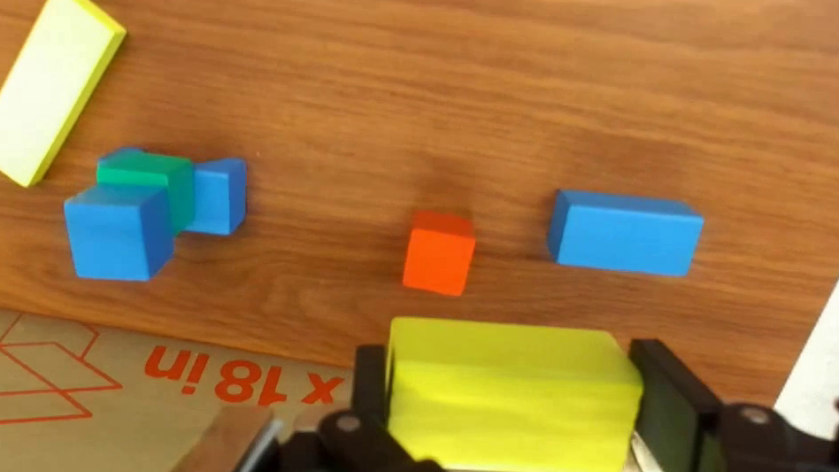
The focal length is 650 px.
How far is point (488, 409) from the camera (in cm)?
15.4
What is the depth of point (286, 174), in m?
0.319
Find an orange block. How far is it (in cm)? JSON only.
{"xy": [440, 253], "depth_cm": 29.7}
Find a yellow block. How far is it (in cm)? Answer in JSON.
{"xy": [515, 399], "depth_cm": 15.3}
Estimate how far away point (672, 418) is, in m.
0.139
